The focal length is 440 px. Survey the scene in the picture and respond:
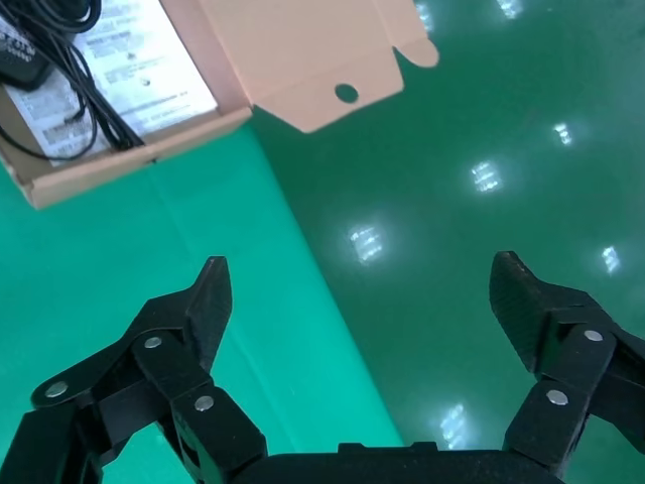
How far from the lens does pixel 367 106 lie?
51.3 centimetres

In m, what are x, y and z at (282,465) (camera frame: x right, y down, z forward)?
(-0.006, 0.035, 0.068)

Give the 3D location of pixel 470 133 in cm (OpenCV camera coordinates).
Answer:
(20.0, -14.7, 59.1)

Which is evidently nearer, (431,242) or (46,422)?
(46,422)

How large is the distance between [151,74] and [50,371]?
25.2 cm

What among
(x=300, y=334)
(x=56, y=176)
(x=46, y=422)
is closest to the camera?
(x=46, y=422)

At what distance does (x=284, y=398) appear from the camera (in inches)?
15.97

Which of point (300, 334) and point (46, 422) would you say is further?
point (300, 334)

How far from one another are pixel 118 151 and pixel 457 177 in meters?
0.403

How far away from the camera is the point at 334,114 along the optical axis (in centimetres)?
48.6

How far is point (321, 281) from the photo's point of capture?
0.446 meters

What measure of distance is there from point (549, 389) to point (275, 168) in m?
0.380

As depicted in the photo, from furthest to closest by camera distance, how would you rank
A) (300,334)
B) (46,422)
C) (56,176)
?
(300,334) > (56,176) > (46,422)

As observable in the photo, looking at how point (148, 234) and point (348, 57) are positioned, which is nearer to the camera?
point (148, 234)

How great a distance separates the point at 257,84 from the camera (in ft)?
1.439

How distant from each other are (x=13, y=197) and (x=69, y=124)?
0.068m

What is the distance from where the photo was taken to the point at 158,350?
0.100 meters

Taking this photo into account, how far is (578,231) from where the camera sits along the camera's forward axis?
634 mm

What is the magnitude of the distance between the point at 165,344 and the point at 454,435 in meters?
0.492

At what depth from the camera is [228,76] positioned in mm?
406

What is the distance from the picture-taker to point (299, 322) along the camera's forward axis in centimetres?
42.6

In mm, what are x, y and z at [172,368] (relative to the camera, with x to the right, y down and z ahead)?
(-32, 27, 94)

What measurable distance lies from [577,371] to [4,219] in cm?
36.2
